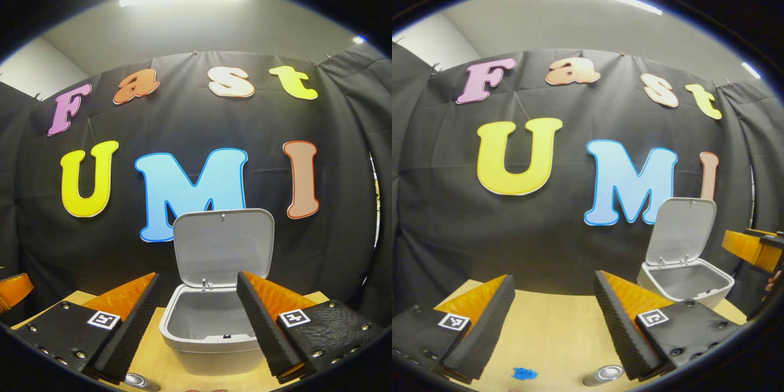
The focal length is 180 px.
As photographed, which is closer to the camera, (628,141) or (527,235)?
(527,235)

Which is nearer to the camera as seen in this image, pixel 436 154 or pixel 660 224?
pixel 660 224

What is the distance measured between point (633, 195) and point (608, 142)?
0.788 feet

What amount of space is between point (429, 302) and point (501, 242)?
74.5 cm

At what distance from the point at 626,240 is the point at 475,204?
60.7cm

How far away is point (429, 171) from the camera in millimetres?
534

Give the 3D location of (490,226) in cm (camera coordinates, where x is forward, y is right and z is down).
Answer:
(57.5, -36.6, 13.2)

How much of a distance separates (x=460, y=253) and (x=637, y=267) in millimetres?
751

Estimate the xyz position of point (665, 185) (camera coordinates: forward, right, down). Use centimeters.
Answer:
(66.1, 32.2, -4.9)

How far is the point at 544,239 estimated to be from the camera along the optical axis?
605 mm

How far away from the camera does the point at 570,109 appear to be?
64.4cm

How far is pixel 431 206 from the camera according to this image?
531 mm

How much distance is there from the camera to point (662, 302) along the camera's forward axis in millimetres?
89

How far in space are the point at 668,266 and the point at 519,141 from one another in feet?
2.31

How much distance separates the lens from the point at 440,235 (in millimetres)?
534

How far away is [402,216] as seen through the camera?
493 mm

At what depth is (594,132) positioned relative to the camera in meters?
0.65

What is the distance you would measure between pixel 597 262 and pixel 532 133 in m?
0.62

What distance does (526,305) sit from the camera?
518 millimetres

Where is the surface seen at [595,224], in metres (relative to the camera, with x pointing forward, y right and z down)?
(0.624, 0.029, 0.119)

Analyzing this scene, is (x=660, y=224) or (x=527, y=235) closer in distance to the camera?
(x=660, y=224)
